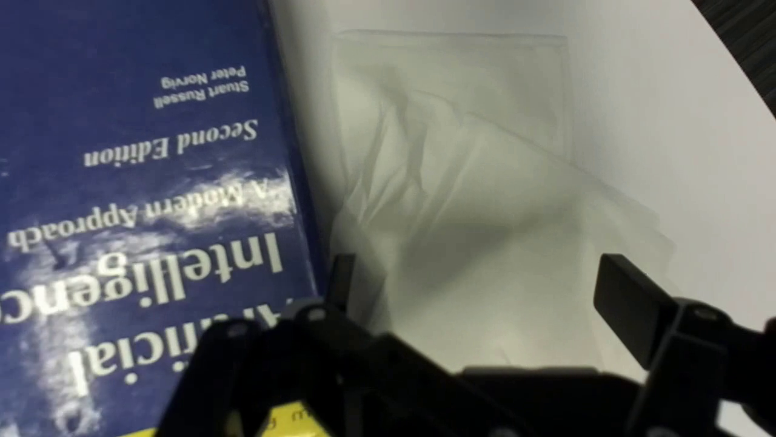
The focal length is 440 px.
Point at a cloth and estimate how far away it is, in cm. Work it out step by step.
Pixel: (496, 199)
Edges: (341, 199), (645, 206)
Span in the image = sqrt((645 - 341)**2 + (206 - 199)**2) = 304 px
Real span ~ 16.4 cm
Depth = focal length * real span / span in the image = 440 * 16.4 / 304 = 23.7 cm
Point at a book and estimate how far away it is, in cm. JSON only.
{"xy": [134, 121], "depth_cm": 16.7}
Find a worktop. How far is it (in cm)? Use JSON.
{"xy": [636, 103], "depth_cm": 24.2}
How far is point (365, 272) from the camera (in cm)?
21.9
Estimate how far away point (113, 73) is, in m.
0.166
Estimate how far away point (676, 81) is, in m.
0.245
